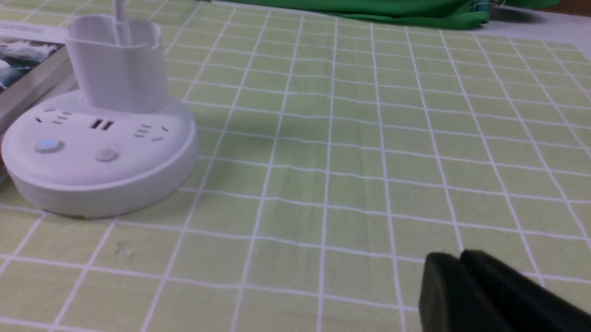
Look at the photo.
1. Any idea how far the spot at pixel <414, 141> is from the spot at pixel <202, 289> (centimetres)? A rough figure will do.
About 24 centimetres.
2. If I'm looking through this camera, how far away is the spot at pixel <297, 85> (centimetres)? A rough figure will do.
About 46 centimetres.
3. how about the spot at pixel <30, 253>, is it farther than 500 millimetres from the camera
Nope.
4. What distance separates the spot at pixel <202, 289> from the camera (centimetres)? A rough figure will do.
About 26 centimetres.
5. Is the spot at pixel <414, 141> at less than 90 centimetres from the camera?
Yep.
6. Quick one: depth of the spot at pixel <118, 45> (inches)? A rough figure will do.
About 12 inches.
